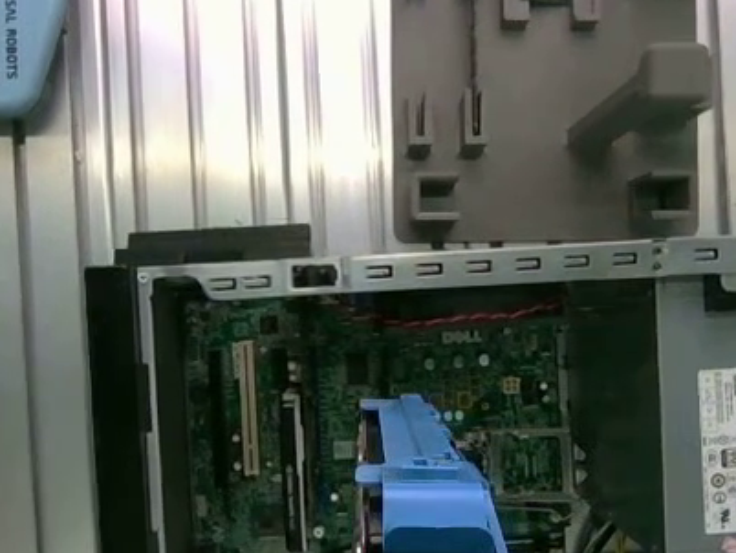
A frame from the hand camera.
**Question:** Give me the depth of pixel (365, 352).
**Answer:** It's roughly 0.475 meters from the lens.

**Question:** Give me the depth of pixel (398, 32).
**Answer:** It's roughly 0.497 meters from the lens.

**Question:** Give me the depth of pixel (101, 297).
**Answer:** It's roughly 0.317 meters from the lens.

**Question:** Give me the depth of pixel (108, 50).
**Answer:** It's roughly 0.501 meters from the lens.

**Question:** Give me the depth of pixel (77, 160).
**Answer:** It's roughly 0.498 meters from the lens.

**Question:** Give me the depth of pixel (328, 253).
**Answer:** It's roughly 0.497 meters from the lens.

